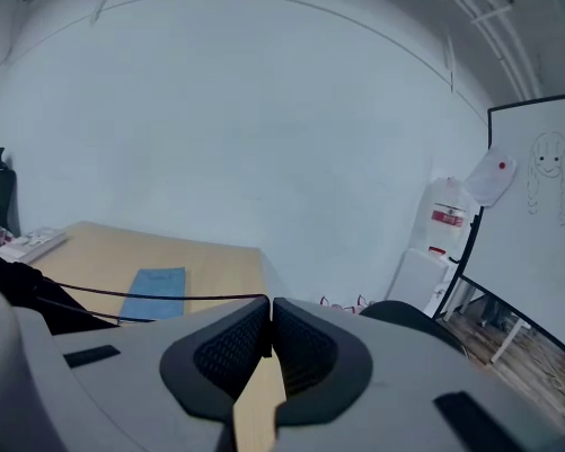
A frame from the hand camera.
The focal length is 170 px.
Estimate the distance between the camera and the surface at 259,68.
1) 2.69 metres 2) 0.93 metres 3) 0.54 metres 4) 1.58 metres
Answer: 3)
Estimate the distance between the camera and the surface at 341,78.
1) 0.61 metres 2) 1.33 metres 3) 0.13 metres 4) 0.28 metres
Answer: 1)
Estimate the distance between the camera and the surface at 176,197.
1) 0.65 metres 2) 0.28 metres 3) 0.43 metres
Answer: 1)
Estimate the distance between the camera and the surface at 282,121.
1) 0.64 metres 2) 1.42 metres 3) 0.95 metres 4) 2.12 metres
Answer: 1)
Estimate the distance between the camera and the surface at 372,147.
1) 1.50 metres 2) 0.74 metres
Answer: 2)
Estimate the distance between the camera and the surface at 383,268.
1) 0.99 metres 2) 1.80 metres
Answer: 1)
